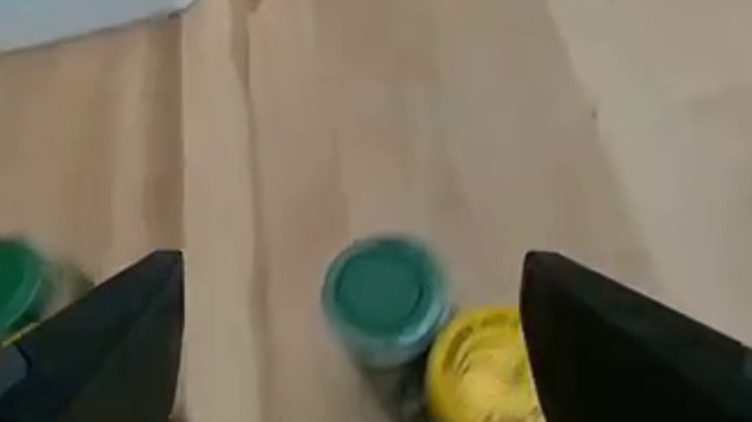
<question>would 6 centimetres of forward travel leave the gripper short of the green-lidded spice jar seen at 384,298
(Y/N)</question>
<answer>Y</answer>
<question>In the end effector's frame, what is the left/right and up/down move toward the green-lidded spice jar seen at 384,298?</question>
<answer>2.5 centimetres right and 8.6 centimetres down</answer>
